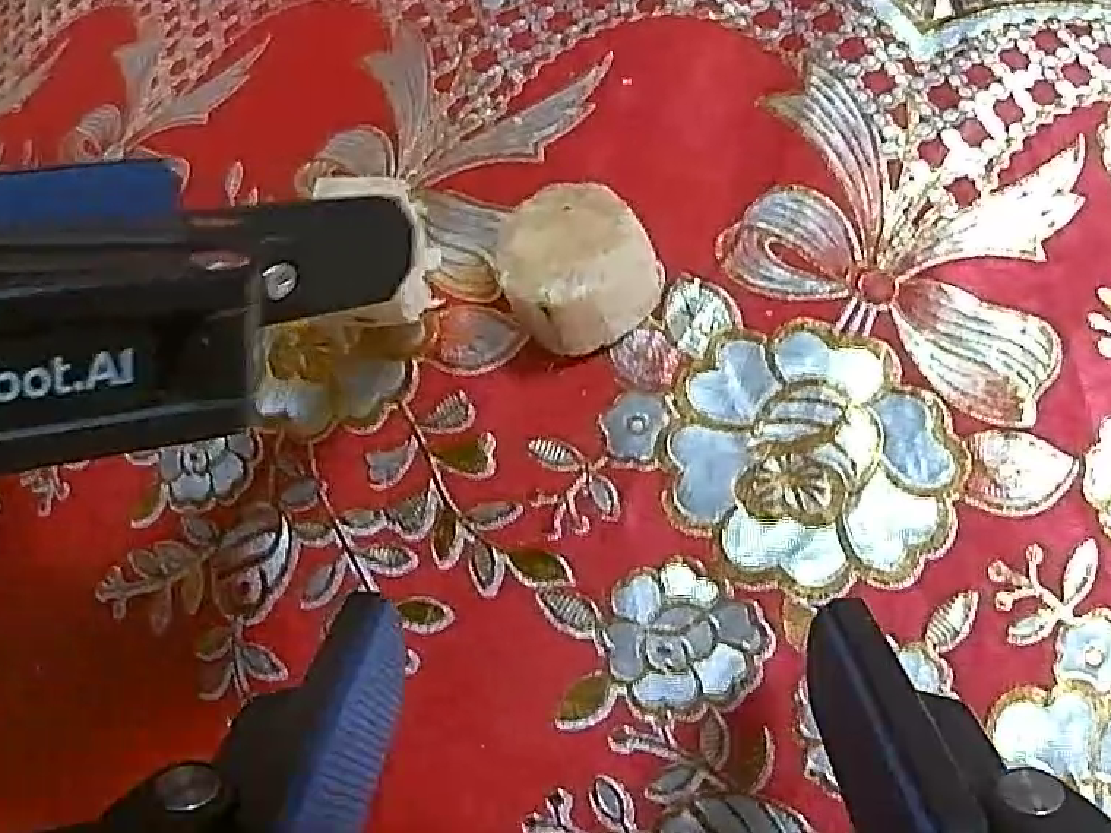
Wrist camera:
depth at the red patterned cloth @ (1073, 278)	6.1 in
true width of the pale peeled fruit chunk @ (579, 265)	1.1 in
